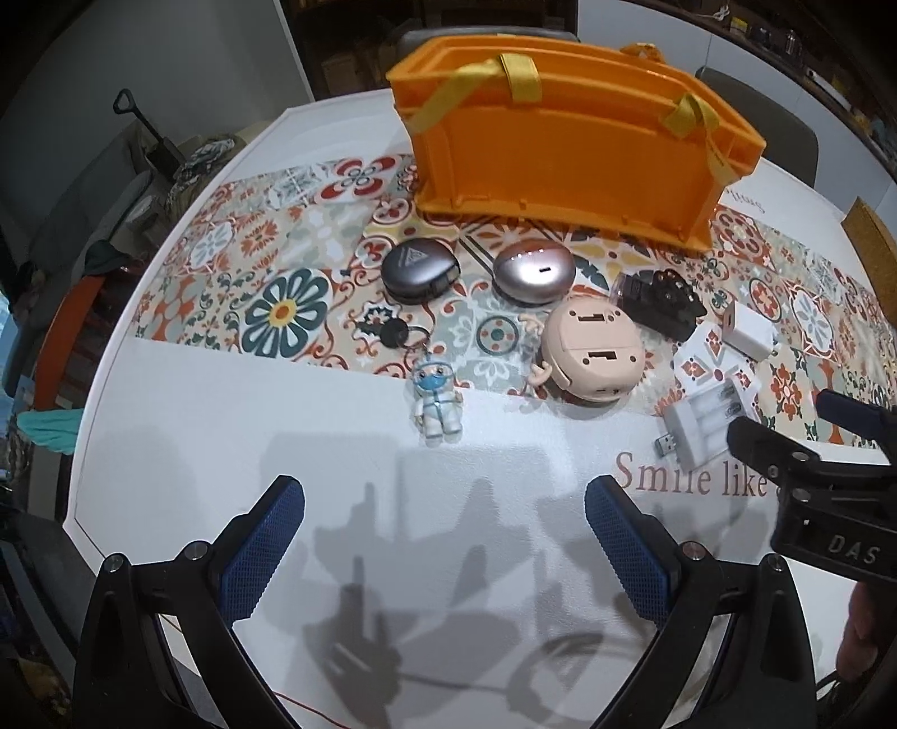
(1) Could the gripper sweep through the whole right half of the photo and hit the part of the white battery holder at (707, 422)?
Solution: Yes
(2) Does a leftward nudge carry the beige round toy toward the centre or away from the centre of the image?
Solution: Toward the centre
